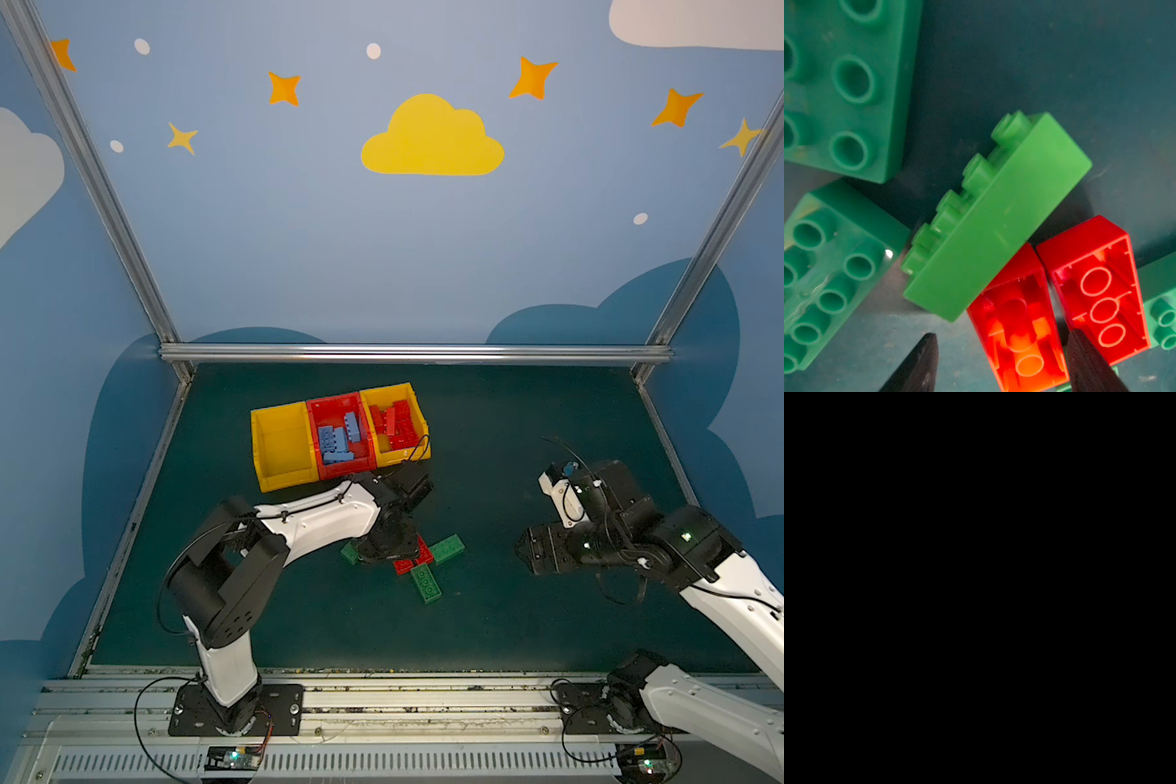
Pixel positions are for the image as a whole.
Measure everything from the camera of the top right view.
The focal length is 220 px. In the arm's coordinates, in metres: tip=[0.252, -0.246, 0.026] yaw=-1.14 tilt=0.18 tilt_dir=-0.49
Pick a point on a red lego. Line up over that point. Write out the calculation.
Red lego: pixel (1016, 322)
Where the gripper would land: (999, 333)
Error right in the image ~ 0.006 m
Error up in the image ~ 0.010 m
Image right, in the arm's axes = (cos(yaw), sin(yaw)) = (cos(-1.14), sin(-1.14)) = (0.418, -0.909)
Image up, in the arm's axes = (-sin(yaw), cos(yaw)) = (0.909, 0.418)
Move = error right * image right + error up * image up = 0.006 * (0.418, -0.909) + 0.010 * (0.909, 0.418) = (0.012, -0.001) m
Target = tip + move = (0.252, -0.246) + (0.012, -0.001) = (0.264, -0.247) m
Distance to move = sqrt(0.012**2 + (-0.001)**2) = 0.012 m
Lined up before the move (within 0.02 m)? 0.012 < 0.02, so yes
